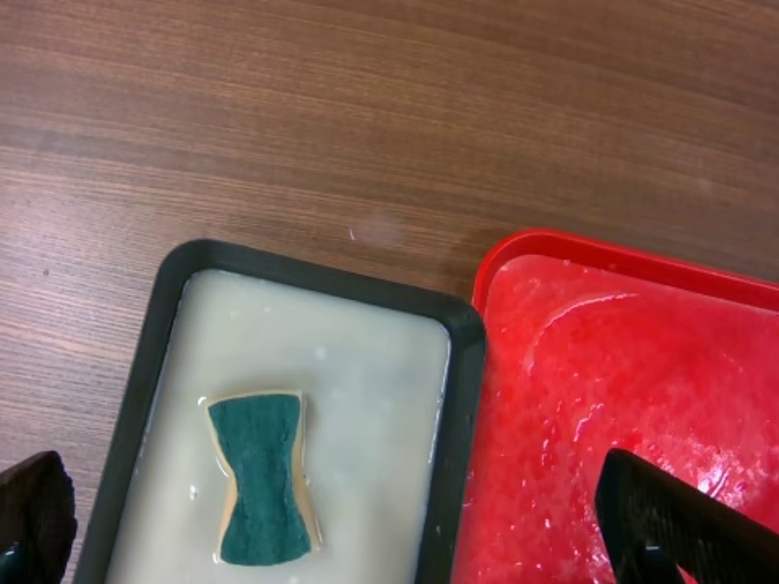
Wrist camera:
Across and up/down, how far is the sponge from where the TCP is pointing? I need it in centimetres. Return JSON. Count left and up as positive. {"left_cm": 3.5, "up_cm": -16.4}
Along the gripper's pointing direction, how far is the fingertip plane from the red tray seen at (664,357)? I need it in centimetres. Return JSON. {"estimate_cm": 22.3}
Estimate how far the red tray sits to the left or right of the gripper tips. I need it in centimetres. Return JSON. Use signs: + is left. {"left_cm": -22.0}
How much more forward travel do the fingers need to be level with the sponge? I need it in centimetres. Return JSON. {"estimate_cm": 12.2}
